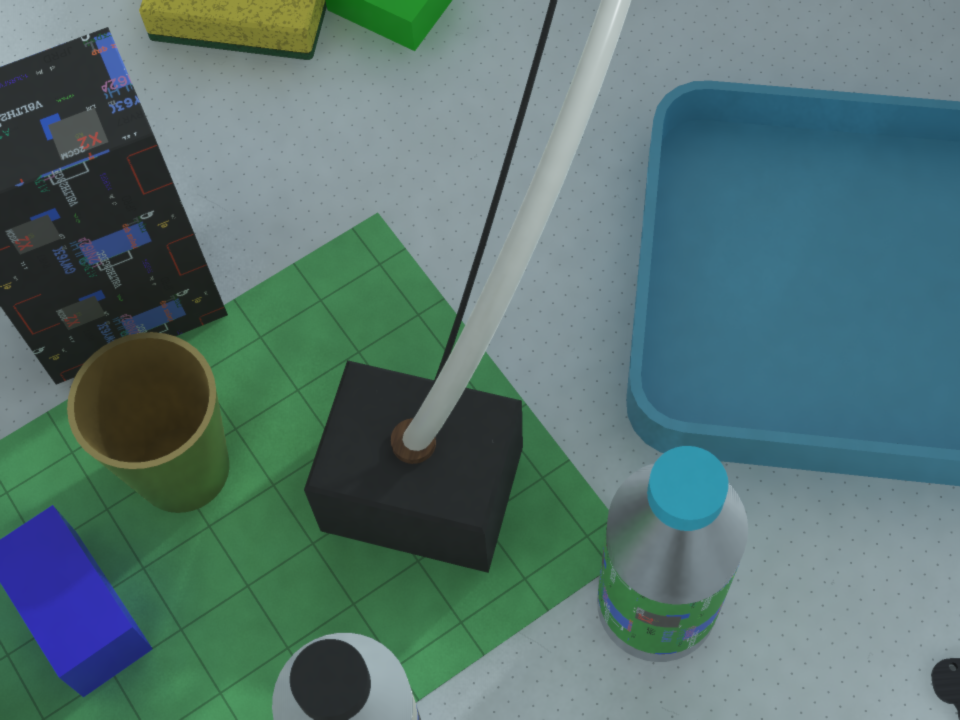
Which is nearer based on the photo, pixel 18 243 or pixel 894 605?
pixel 18 243

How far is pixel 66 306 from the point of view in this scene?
0.718 meters

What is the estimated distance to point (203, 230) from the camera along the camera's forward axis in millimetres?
815

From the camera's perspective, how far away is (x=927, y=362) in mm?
764

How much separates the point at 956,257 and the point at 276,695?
427 millimetres

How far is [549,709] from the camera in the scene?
69.8 centimetres

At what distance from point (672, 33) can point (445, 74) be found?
13.3cm

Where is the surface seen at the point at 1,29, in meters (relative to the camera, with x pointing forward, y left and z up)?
(0.878, 0.282, 0.195)

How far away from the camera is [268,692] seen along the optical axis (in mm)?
704

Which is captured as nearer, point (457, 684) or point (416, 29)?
point (457, 684)

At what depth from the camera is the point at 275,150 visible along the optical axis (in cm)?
83.6

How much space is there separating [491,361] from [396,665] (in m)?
0.210

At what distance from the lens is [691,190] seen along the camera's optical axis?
81.2 centimetres

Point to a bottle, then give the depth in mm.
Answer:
(343, 682), 569 mm

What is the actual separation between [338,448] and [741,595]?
8.14 inches

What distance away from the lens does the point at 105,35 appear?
658 mm

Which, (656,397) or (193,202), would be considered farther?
(193,202)

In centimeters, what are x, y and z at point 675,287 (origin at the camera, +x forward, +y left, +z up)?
(78.7, -10.3, 3.8)
